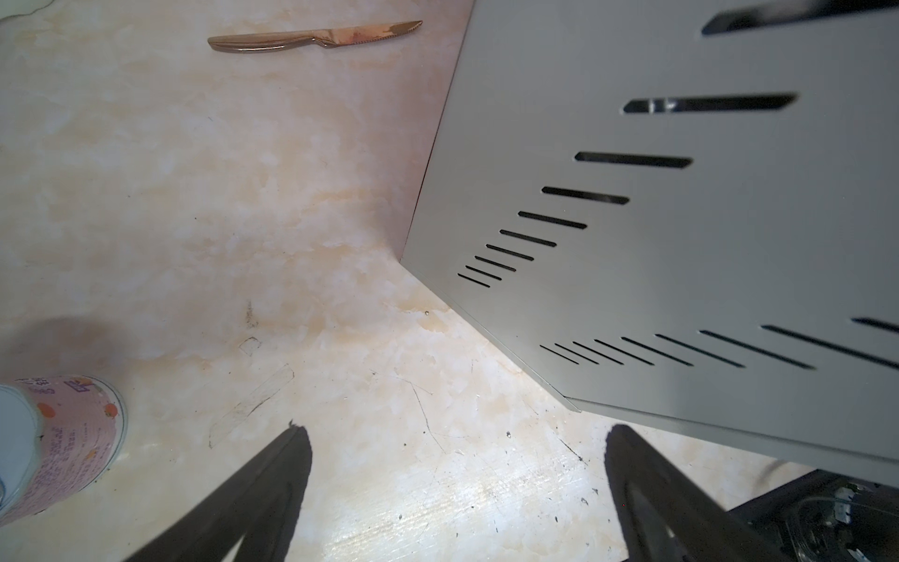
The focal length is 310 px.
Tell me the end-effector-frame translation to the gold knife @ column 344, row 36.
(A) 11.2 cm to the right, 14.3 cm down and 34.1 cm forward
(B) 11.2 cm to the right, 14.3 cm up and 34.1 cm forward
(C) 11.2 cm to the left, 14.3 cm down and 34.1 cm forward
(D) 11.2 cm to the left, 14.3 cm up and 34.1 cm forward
D
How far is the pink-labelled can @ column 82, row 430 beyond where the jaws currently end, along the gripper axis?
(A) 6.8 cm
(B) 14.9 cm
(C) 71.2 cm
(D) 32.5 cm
A
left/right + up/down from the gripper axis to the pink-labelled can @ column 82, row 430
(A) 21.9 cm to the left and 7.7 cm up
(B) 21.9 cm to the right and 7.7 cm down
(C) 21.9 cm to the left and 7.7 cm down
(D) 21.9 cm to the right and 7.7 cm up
C
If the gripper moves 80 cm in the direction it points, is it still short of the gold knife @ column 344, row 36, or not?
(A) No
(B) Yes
A
